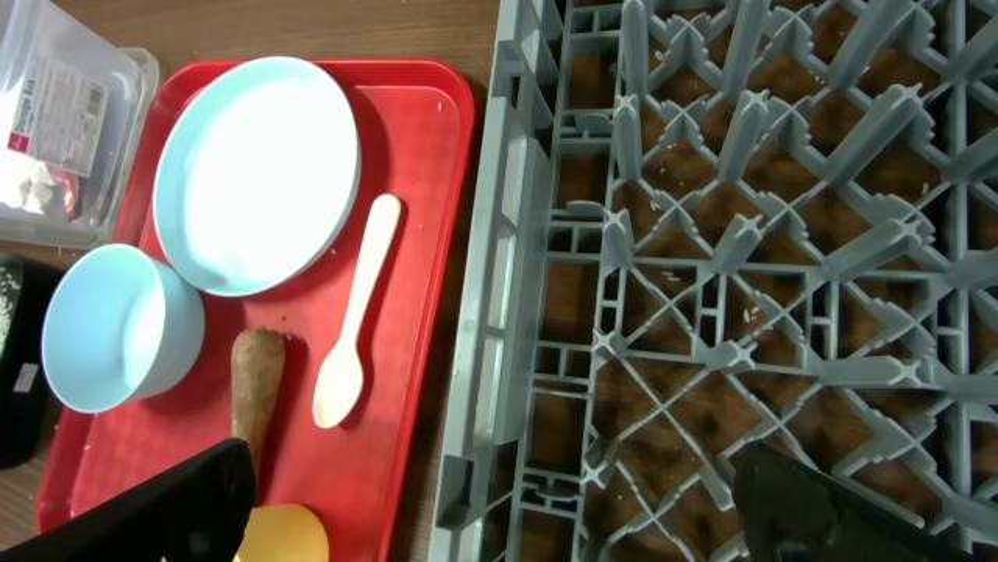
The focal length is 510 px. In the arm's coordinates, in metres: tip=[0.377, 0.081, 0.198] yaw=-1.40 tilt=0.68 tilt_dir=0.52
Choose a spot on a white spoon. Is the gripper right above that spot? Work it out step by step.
White spoon: at (340, 372)
Spot straight below the gripper: (590, 412)
Error right in the picture ≈ -0.162 m
Error up in the picture ≈ 0.022 m
Picture right, in the arm's axes = (cos(yaw), sin(yaw)) = (cos(-1.40), sin(-1.40)) = (0.170, -0.985)
Picture up, in the arm's axes = (-sin(yaw), cos(yaw)) = (0.985, 0.170)
Move = error right · picture right + error up · picture up = -0.162 · (0.170, -0.985) + 0.022 · (0.985, 0.170) = (-0.006, 0.163) m
New position = tip + move = (0.377, 0.081) + (-0.006, 0.163) = (0.371, 0.244) m
Length of the move = √((-0.006)² + 0.163²) = 0.163 m
Lined up (within 0.02 m)? 0.163 ≥ 0.02, so no
